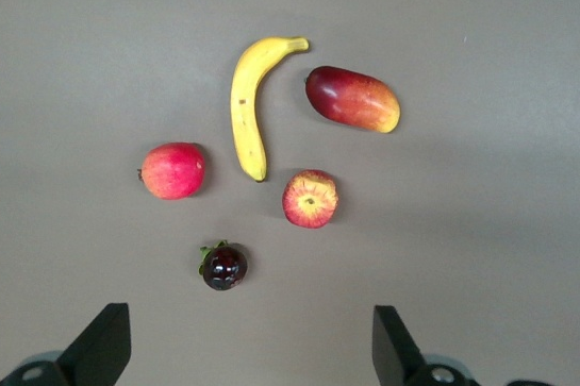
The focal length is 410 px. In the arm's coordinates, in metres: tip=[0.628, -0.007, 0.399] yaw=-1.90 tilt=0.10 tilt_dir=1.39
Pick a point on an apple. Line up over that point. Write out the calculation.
Apple: pixel (310, 195)
Where the gripper would land: (297, 192)
Offset right in the picture ≈ 0.015 m
Offset up in the picture ≈ -0.003 m
Picture right, in the arm's axes = (cos(yaw), sin(yaw)) = (cos(-1.90), sin(-1.90)) = (-0.323, -0.946)
Picture up, in the arm's axes = (-sin(yaw), cos(yaw)) = (0.946, -0.323)
Move = offset right · picture right + offset up · picture up = 0.015 · (-0.323, -0.946) + (-0.003) · (0.946, -0.323) = (-0.008, -0.013) m
New position = tip + move = (0.628, -0.007) + (-0.008, -0.013) = (0.620, -0.020) m
Length of the move = √((-0.008)² + (-0.013)²) = 0.015 m
Lined up to begin with (within 0.02 m)? 0.015 < 0.02, so yes
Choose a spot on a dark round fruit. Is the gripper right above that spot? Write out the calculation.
Dark round fruit: pixel (225, 266)
Where the gripper would land: (297, 192)
Offset right in the picture ≈ -0.097 m
Offset up in the picture ≈ -0.102 m
Picture right, in the arm's axes = (cos(yaw), sin(yaw)) = (cos(-1.90), sin(-1.90)) = (-0.323, -0.946)
Picture up, in the arm's axes = (-sin(yaw), cos(yaw)) = (0.946, -0.323)
Move = offset right · picture right + offset up · picture up = -0.097 · (-0.323, -0.946) + (-0.102) · (0.946, -0.323) = (-0.065, 0.125) m
New position = tip + move = (0.628, -0.007) + (-0.065, 0.125) = (0.563, 0.118) m
Length of the move = √((-0.065)² + 0.125²) = 0.141 m
Lined up (within 0.02 m)? 0.141 ≥ 0.02, so no
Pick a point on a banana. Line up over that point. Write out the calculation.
Banana: pixel (265, 53)
Where the gripper would land: (297, 192)
Offset right in the picture ≈ -0.040 m
Offset up in the picture ≈ 0.170 m
Picture right, in the arm's axes = (cos(yaw), sin(yaw)) = (cos(-1.90), sin(-1.90)) = (-0.323, -0.946)
Picture up, in the arm's axes = (-sin(yaw), cos(yaw)) = (0.946, -0.323)
Move = offset right · picture right + offset up · picture up = -0.040 · (-0.323, -0.946) + 0.170 · (0.946, -0.323) = (0.174, -0.017) m
New position = tip + move = (0.628, -0.007) + (0.174, -0.017) = (0.802, -0.024) m
Length of the move = √(0.174² + (-0.017)²) = 0.175 m
Lined up to begin with (within 0.02 m)? 0.175 ≥ 0.02, so no
